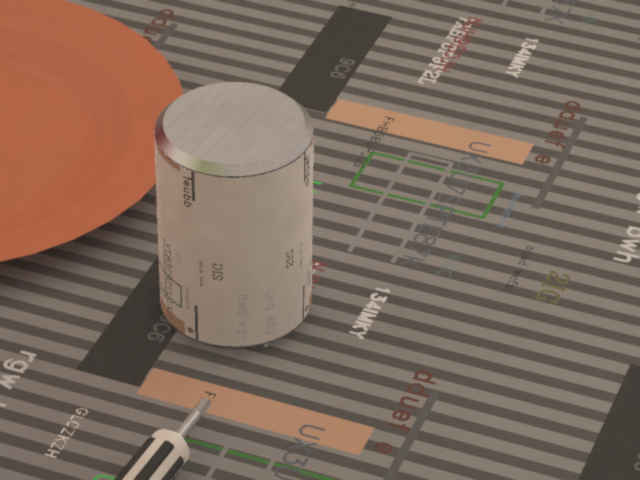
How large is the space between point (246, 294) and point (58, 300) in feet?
0.354

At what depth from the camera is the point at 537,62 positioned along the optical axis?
4.566ft

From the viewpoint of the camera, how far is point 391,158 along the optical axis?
131.8cm

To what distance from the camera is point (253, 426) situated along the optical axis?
115.0 centimetres

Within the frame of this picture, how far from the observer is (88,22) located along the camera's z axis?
138.9cm

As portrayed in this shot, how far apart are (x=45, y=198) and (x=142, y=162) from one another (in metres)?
0.054

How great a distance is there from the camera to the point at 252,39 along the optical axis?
55.40 inches

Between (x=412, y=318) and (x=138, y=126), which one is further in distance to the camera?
(x=138, y=126)

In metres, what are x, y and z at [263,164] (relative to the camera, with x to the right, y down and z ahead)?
(-0.026, -0.034, 1.128)

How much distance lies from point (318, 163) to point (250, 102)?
6.07 inches

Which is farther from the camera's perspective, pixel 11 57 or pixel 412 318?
pixel 11 57

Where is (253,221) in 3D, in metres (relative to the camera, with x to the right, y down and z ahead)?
(-0.031, -0.009, 1.143)

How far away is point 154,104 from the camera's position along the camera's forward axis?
132.9cm

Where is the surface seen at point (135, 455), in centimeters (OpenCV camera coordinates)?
(-8.2, 9.6, 110.6)

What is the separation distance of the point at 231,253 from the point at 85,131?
0.204m

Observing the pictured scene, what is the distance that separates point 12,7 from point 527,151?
306mm

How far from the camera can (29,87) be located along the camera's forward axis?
53.52 inches

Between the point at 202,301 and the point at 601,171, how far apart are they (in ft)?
0.834

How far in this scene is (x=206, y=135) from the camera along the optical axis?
1143mm

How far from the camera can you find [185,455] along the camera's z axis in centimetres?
111.7
